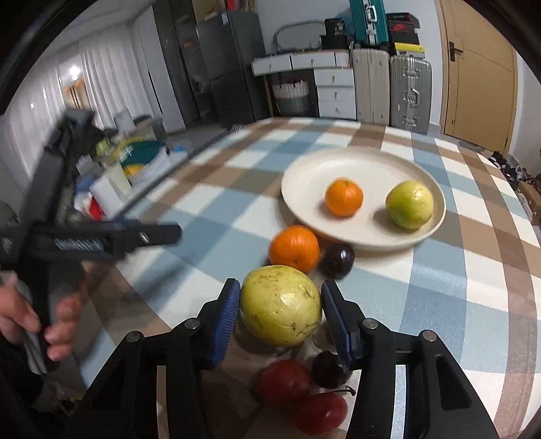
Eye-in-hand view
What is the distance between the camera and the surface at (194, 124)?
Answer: 2.462 m.
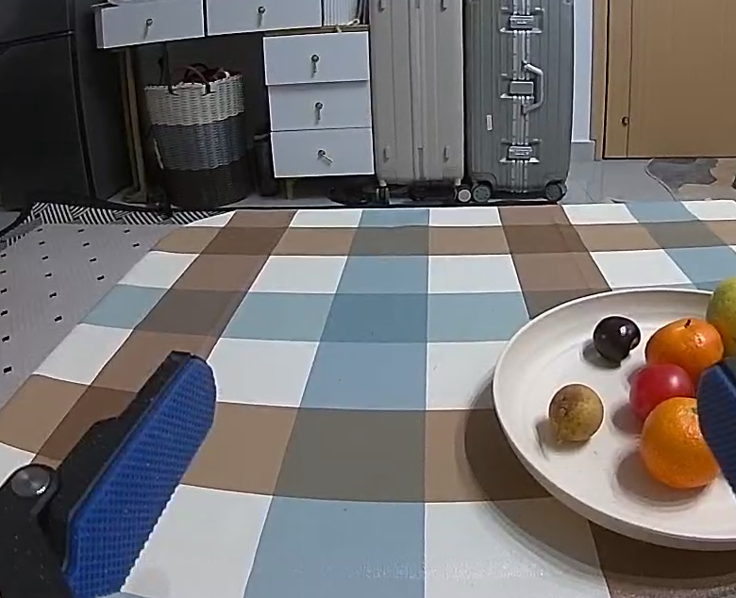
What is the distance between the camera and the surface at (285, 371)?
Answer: 0.331 m.
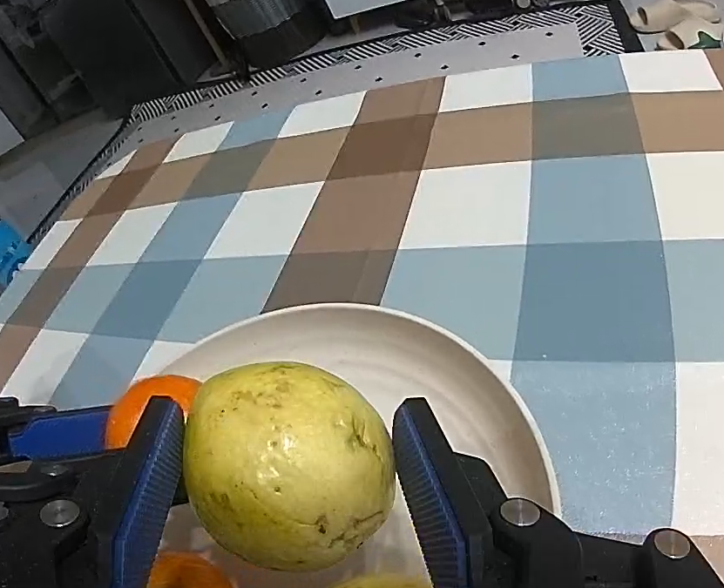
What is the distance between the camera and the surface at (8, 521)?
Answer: 0.086 m.
